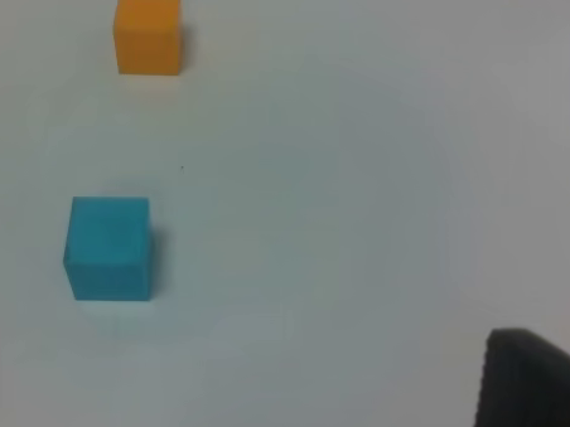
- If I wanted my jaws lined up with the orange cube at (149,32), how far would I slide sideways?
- Estimate: 0.4 inches to the left.
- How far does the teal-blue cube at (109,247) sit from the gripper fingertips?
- roughly 10.1 inches
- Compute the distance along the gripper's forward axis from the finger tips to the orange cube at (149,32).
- Approx. 14.8 inches.
